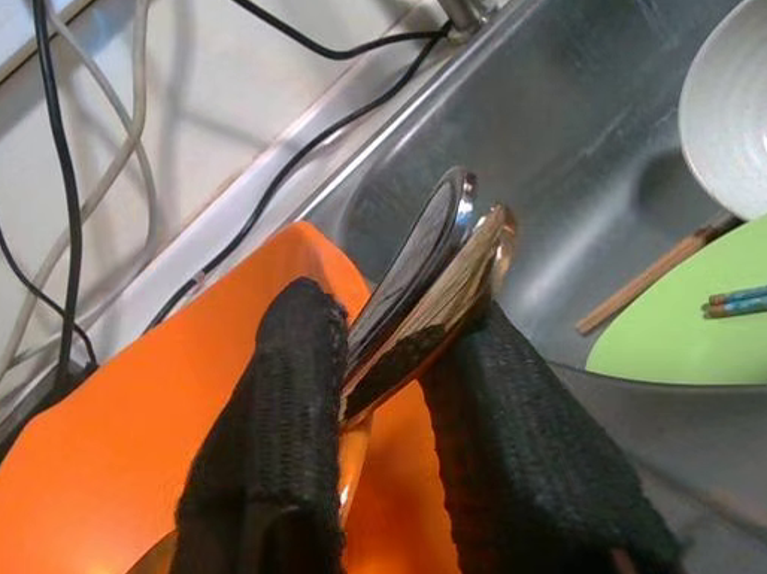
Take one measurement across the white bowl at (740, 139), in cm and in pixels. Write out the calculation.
Real size ≈ 12.9 cm
Edge pixels: (740, 5), (740, 215)
Apparent size = 215 − 5 = 210 px
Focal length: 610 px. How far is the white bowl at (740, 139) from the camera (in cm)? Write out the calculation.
Distance from the camera = focal length × real size ÷ apparent size = 610 × 12.9 ÷ 210 = 37.5 cm
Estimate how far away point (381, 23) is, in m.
0.507
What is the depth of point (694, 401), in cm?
13.7
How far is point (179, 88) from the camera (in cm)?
46.1
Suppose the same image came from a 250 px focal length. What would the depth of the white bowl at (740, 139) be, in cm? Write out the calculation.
Distance from the camera = focal length × real size ÷ apparent size = 250 × 12.9 ÷ 210 = 15.4 cm
